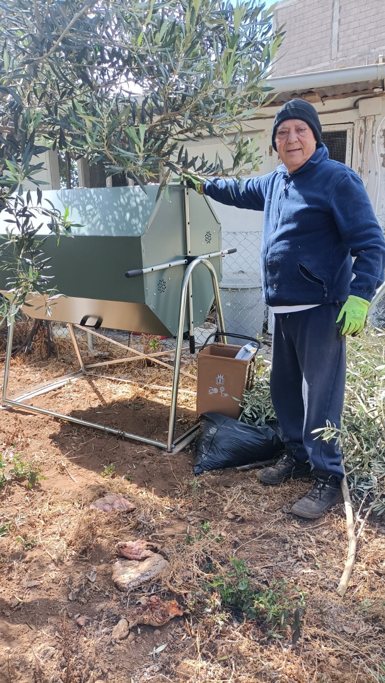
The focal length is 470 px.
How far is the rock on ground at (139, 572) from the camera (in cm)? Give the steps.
Opposite edges: (112, 581), (166, 560)
Real size ~ 25.5 cm
Size in pixels = sqrt((166 - 112)**2 + (581 - 560)**2) = 58 px
Distance = focal length * real size / size in pixels = 470 * 25.5 / 58 = 206.6 cm
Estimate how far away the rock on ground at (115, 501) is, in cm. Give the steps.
Opposite edges: (89, 505), (134, 504)
Real size ~ 24.9 cm
Size in pixels = sqrt((134 - 89)**2 + (505 - 504)**2) = 45 px
Distance = focal length * real size / size in pixels = 470 * 24.9 / 45 = 260.1 cm
